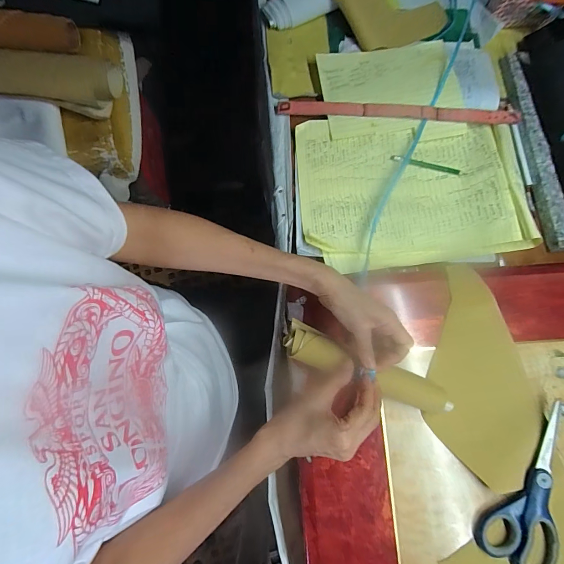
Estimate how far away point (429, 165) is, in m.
0.506
